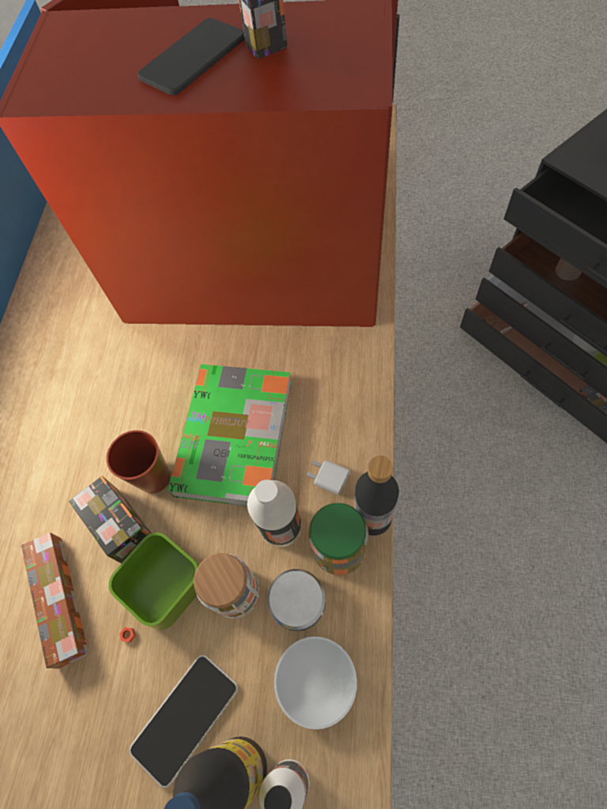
Question: In this picture, how far from the camera is the cup at (137, 460)?
Answer: 93.2 cm

Question: In this picture, how far from the camera is the bottle at (275, 513)?
Answer: 75.4 cm

Question: In this picture, how far from the camera is the box at (110, 519)?
Answer: 84.5 cm

Question: In this picture, how far from the camera is the jar at (226, 585)?
Answer: 74.5 cm

Question: In this picture, how far from the camera is the point at (114, 586)?
Answer: 82.9 cm

Question: In this picture, how far from the camera is the point at (317, 66)?
Answer: 69.8 cm

Question: Find the difference in distance from the camera, the point at (409, 294) versus the point at (224, 321).
Answer: 98.0 cm

Question: what is distance of the point at (482, 122) to the camera
Answer: 242.6 cm

